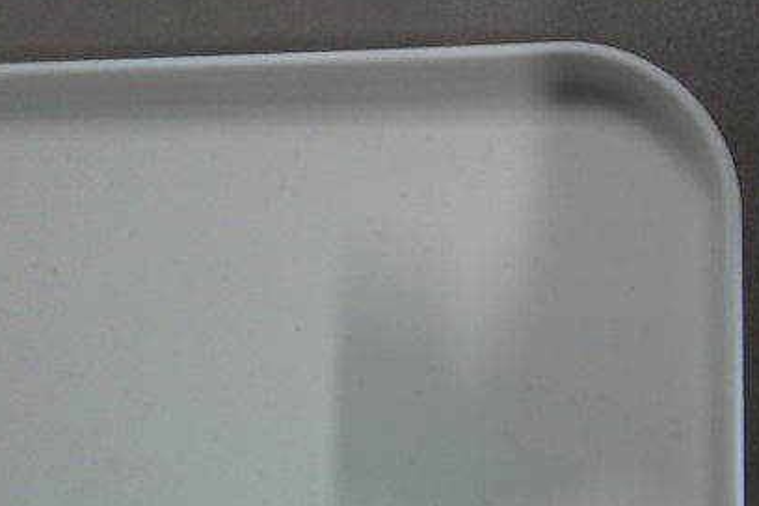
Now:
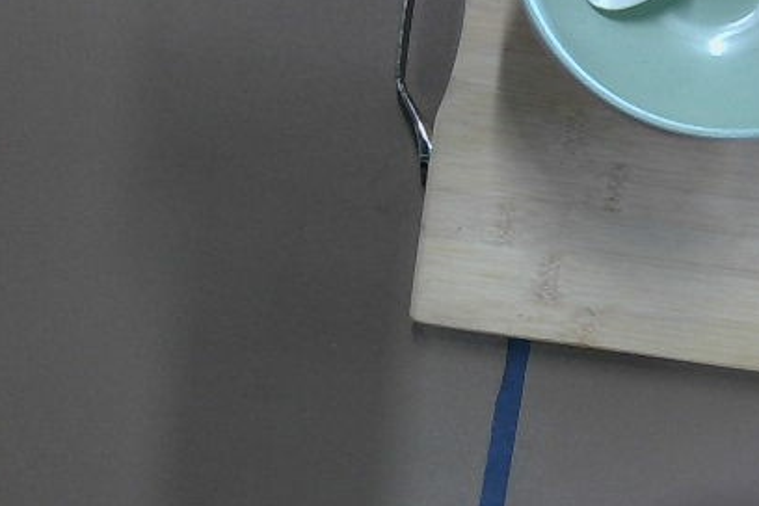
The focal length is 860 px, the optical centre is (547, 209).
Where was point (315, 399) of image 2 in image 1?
out of view
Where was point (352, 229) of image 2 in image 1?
out of view
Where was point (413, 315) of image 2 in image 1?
out of view
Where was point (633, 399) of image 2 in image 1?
out of view
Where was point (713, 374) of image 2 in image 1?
out of view
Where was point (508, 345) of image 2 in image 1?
out of view
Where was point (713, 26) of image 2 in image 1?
out of view
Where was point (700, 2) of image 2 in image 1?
out of view
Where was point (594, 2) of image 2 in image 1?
out of view
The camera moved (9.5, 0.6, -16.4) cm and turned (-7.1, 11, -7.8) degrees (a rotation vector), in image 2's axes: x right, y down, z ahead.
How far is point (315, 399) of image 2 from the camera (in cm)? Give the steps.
Same point in image 1: out of view, so can't triangulate
Depth by eye ≈ 34.1 cm
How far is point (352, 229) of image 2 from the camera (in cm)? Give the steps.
Same point in image 1: out of view, so can't triangulate
Depth by eye ≈ 33.8 cm
